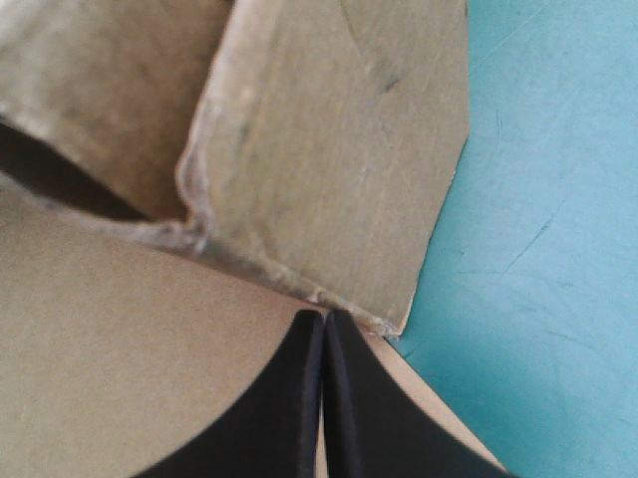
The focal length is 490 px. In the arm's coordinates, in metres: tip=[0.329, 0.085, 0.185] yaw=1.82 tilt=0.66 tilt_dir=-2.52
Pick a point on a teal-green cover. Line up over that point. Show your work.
Teal-green cover: pixel (558, 150)
Going straight down, the gripper lands at: (381, 343)
Error right in the image ≈ 0.079 m
Error up in the image ≈ 0.084 m
Image right, in the arm's axes = (cos(yaw), sin(yaw)) = (cos(1.82), sin(1.82)) = (-0.247, 0.969)
Image up, in the arm's axes = (-sin(yaw), cos(yaw)) = (-0.969, -0.247)
Move = error right · image right + error up · image up = 0.079 · (-0.247, 0.969) + 0.084 · (-0.969, -0.247) = (-0.101, 0.056) m
Goal = tip + move = (0.329, 0.085) + (-0.101, 0.056) = (0.228, 0.141) m
Distance to move = √((-0.101)² + 0.056²) = 0.115 m
Lined up before moving (within 0.02 m)? 0.115 ≥ 0.02, so no
